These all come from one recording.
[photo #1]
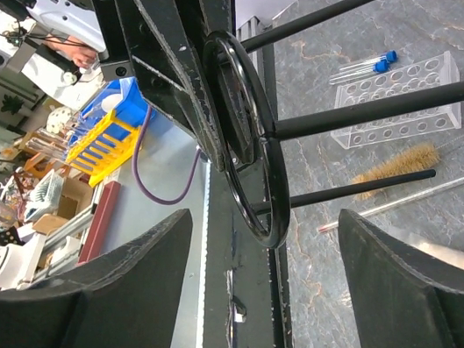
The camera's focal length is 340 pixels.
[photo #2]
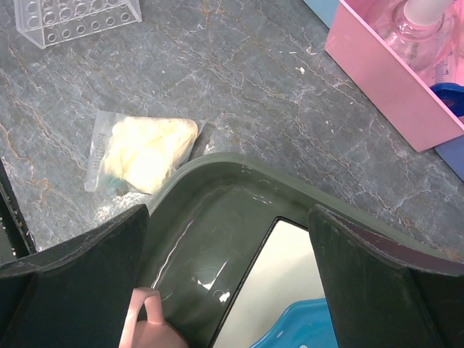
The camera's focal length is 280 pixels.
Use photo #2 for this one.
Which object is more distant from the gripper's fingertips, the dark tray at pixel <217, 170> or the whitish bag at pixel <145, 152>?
whitish bag
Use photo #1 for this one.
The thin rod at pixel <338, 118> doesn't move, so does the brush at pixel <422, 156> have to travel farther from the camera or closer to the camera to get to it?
closer
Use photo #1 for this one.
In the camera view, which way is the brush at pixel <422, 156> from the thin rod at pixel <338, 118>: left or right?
right
